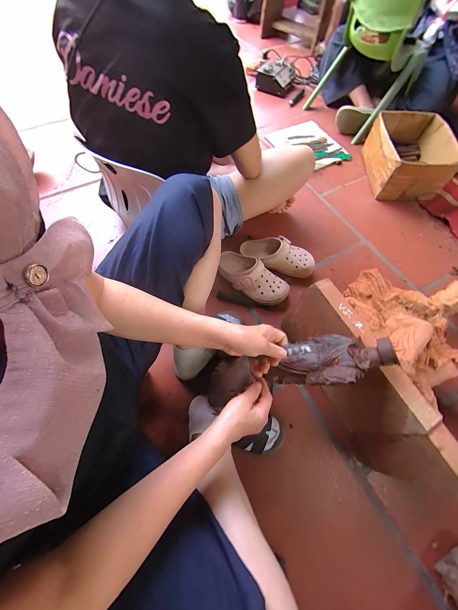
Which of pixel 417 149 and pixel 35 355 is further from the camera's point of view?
pixel 417 149

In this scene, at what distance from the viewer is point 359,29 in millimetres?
931

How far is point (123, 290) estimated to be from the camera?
0.340 metres

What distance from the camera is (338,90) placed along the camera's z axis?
1154mm

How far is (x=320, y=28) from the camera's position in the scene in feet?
5.328

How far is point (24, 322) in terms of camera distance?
0.149 m

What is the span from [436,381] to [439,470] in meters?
0.226

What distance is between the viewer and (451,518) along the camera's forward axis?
0.499m

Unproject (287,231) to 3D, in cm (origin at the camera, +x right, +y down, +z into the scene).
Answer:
(22.5, -28.2, 88.0)

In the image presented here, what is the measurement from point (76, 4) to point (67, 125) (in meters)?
0.638

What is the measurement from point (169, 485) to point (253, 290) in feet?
1.674

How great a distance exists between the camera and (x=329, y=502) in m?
0.504

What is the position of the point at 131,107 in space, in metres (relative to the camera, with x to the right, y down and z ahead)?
(-0.186, -0.374, 0.434)

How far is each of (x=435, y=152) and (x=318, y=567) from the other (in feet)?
4.654

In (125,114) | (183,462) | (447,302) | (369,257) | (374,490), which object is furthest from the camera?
(369,257)

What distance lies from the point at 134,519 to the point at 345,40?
1.710m

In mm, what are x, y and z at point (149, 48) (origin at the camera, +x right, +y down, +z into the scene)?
(-134, -431, 384)

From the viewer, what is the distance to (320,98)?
123.7cm

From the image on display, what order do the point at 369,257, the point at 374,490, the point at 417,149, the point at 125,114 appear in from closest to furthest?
the point at 125,114, the point at 374,490, the point at 369,257, the point at 417,149

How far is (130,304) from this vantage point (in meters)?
0.337

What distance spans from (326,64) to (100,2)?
1.316 meters

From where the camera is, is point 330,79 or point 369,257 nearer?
point 369,257

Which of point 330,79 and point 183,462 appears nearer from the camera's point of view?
point 183,462
